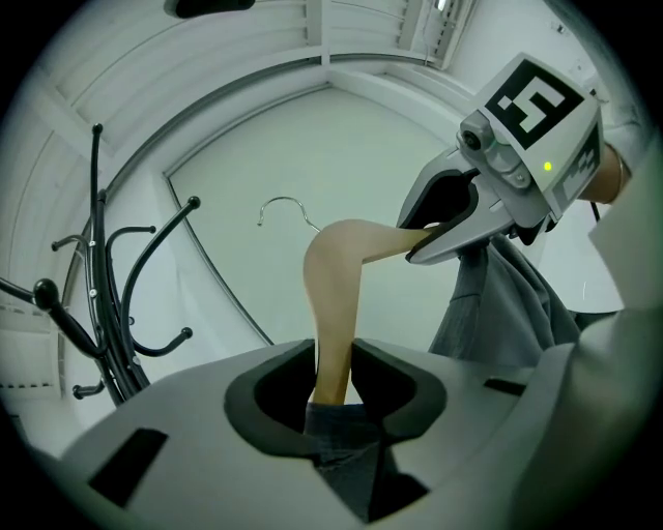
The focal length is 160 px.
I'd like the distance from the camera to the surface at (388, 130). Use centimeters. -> 80.3 centimeters
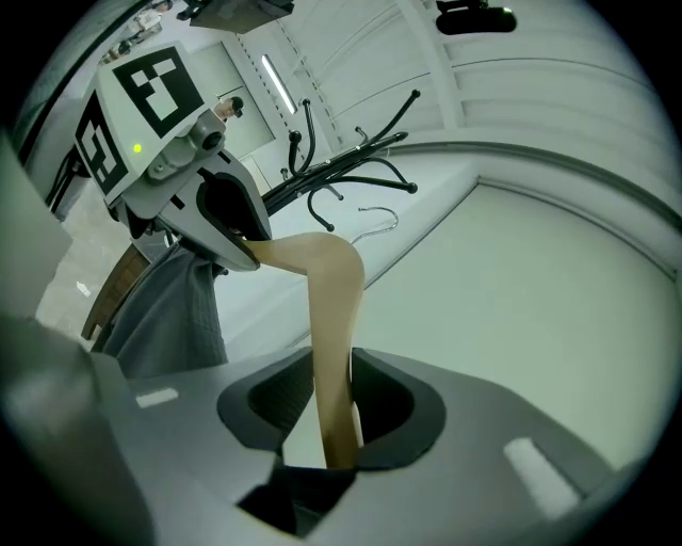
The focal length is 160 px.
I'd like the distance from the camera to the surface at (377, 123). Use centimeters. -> 151.4 centimeters
